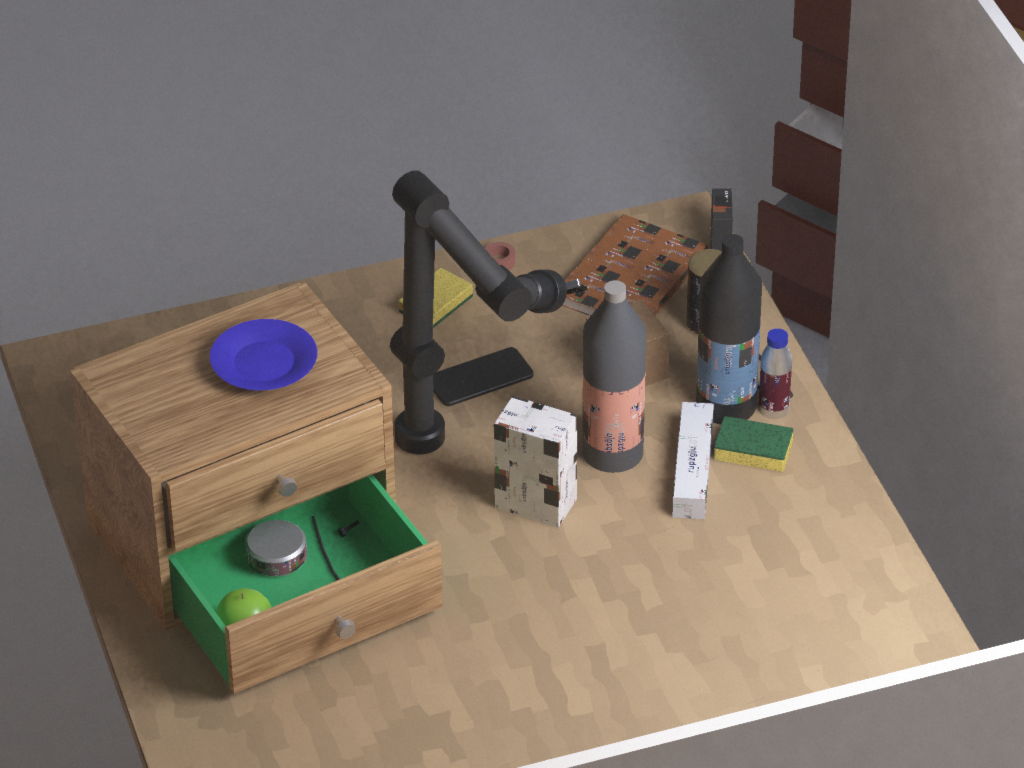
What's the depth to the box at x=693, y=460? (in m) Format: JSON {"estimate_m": 5.31}
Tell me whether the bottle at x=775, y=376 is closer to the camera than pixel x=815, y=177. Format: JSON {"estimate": true}
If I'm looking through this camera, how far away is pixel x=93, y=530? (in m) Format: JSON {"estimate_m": 5.27}
